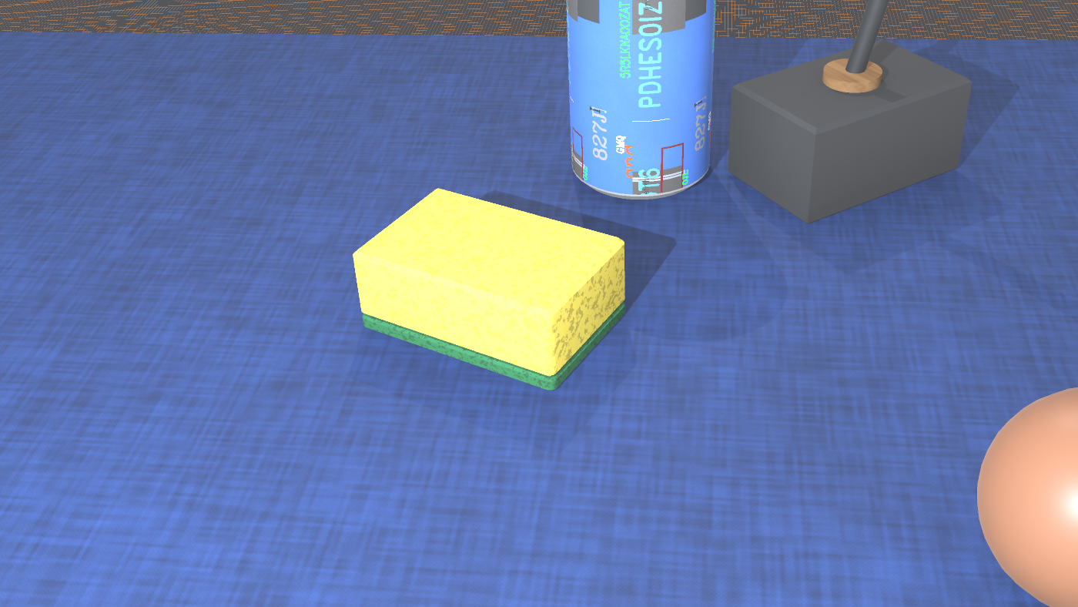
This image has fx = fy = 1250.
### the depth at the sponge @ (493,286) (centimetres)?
46.0

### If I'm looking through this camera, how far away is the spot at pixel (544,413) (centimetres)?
45.5

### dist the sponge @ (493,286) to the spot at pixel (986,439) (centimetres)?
18.3

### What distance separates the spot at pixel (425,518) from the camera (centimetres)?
41.3

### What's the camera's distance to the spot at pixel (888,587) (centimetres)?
38.0

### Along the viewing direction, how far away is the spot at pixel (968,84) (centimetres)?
56.0

